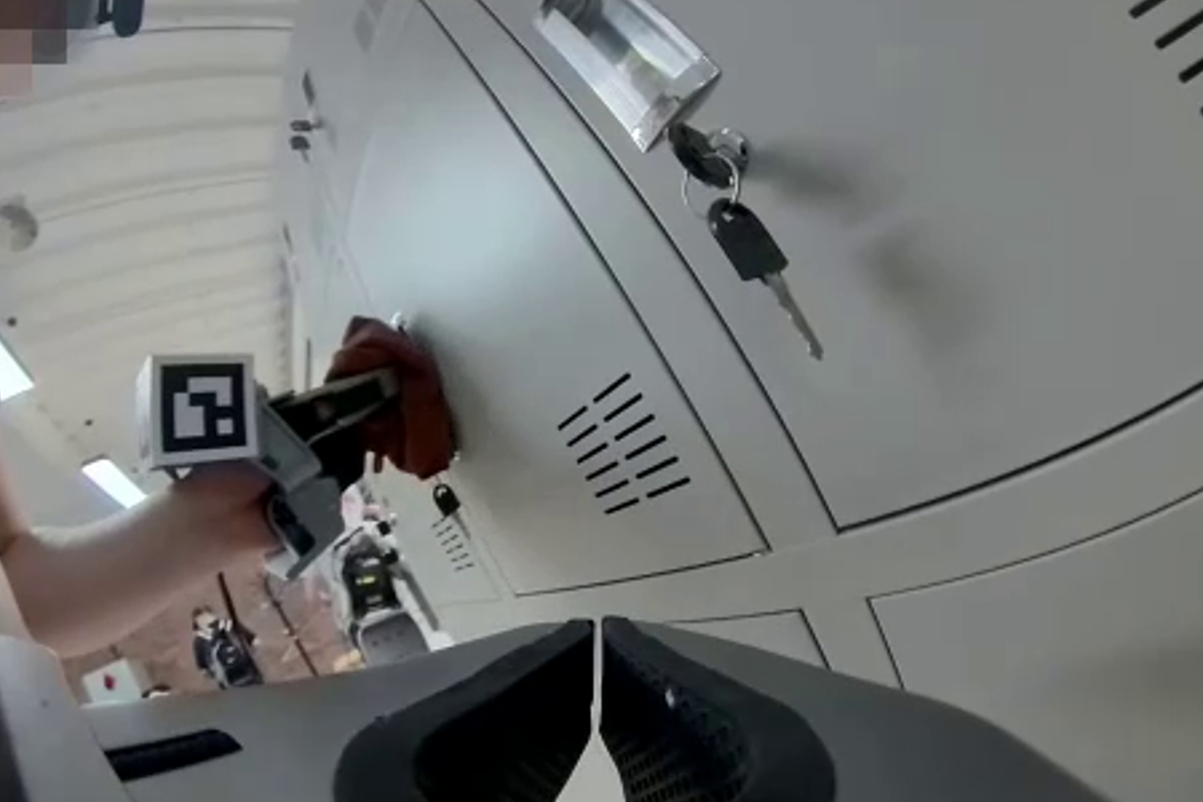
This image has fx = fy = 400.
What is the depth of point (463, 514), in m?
0.366
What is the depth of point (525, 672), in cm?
7.6
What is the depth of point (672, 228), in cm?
14.8
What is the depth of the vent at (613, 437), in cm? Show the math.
Real size ≈ 5.9 cm
Endpoints: (593, 399), (648, 500)
Size in pixels = √((648 − 593)² + (500 − 399)²) = 115 px
Distance = focal length × real size ÷ size in pixels = 400 × 5.9 ÷ 115 = 20.5 cm
